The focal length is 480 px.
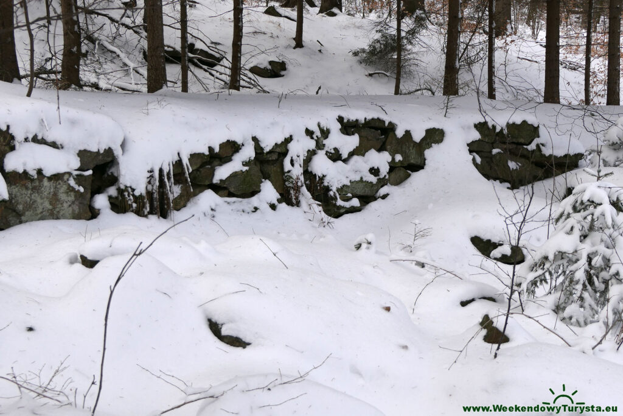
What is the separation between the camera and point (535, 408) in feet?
8.54

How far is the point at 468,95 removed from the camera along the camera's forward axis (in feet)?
33.6

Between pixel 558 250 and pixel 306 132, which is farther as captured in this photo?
pixel 306 132

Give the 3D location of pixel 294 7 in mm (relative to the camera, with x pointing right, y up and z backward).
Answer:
(-657, 7889, -18703)

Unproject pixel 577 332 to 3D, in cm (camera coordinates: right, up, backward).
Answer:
(198, -93, -356)

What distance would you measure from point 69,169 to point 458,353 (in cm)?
415

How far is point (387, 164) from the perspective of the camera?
7.53 meters

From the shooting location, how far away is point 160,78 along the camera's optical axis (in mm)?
7918

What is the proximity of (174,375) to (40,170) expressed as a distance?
3.11 meters

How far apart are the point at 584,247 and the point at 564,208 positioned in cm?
40

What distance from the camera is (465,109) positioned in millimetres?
8547

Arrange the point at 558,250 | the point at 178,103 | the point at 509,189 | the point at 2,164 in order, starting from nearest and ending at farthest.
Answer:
the point at 558,250 → the point at 2,164 → the point at 178,103 → the point at 509,189

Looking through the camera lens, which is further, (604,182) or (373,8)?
(373,8)

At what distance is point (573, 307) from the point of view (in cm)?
364

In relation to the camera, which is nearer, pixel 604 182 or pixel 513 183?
pixel 604 182

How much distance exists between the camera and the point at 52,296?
131 inches

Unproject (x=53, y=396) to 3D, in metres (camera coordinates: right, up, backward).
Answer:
(-1.26, -0.92, -2.33)

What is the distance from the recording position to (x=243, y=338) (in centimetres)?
307

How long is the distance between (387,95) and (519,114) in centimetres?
249

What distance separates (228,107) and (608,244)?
4.97 metres

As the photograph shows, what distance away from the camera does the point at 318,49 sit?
52.0ft

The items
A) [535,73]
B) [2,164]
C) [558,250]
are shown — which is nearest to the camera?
[558,250]

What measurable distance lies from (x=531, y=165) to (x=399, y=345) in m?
6.10
